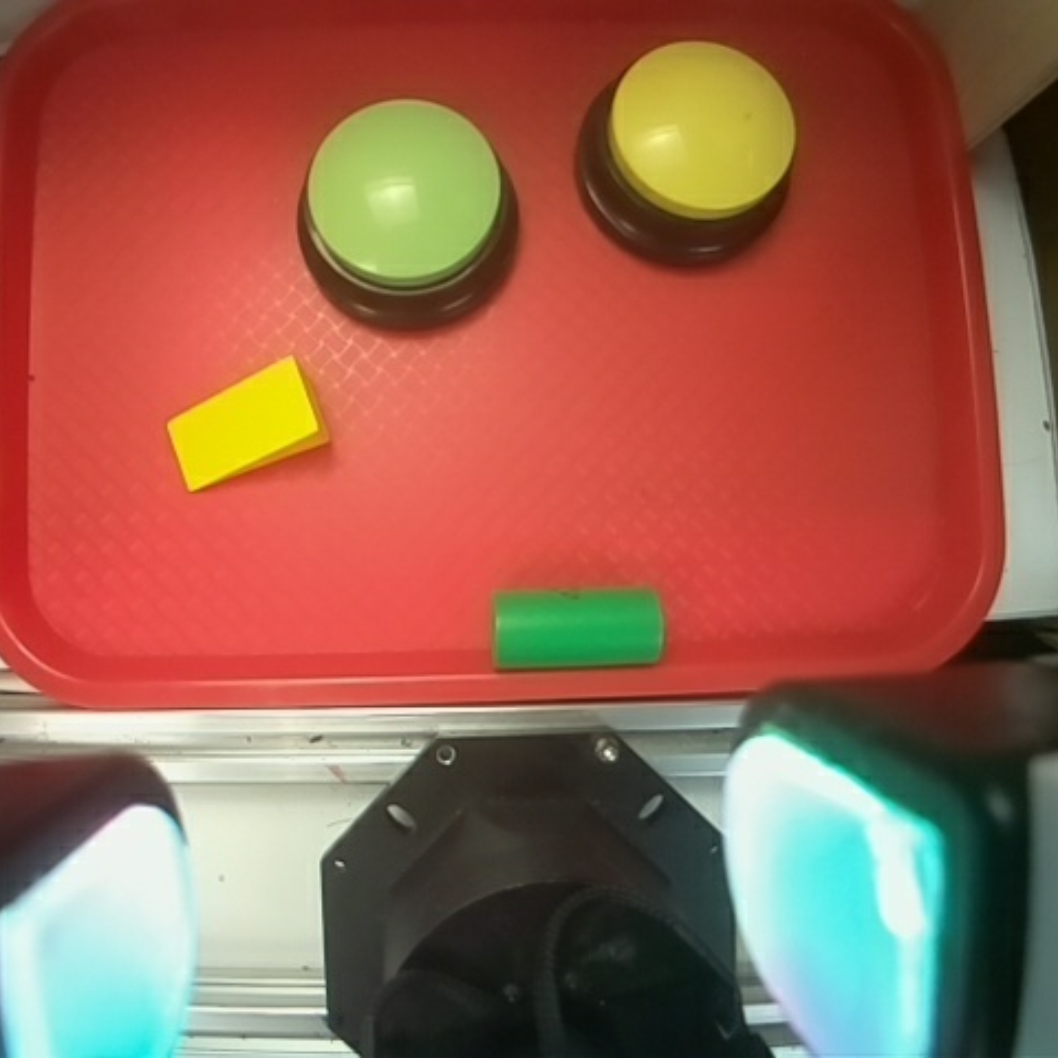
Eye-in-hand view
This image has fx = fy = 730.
Operator: If a finger tracing straight across the picture must touch the pale green-topped button @ column 408, row 208 before the green cylinder @ column 578, row 627, does it start from the left or right?
(A) left
(B) right
Robot: (A) left
Operator: Which way must the camera pan, left or right, for the yellow button @ column 693, row 139 to leave the frame without ever passing the middle?
(A) left
(B) right
Robot: (A) left
Operator: To make the pale green-topped button @ column 408, row 208 bump the green cylinder @ column 578, row 627 by a sideways shove, should the shove go leftward or rightward, as the camera sees it?
(A) leftward
(B) rightward
Robot: (B) rightward
Operator: Suppose I mirror this picture across its vertical axis. Would the yellow button @ column 693, row 139 then appear on the right or left?
(A) left
(B) right
Robot: (A) left
